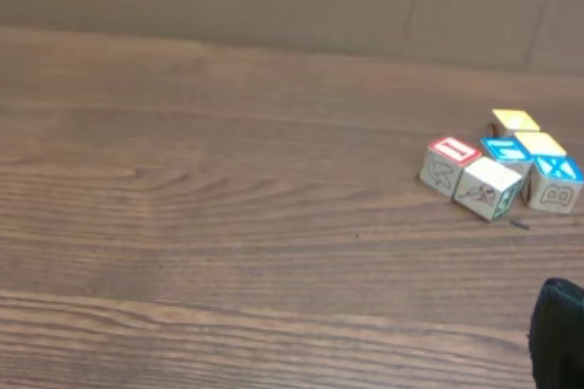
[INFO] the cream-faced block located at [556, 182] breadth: 0.036 metres
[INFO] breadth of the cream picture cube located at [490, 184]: 0.037 metres
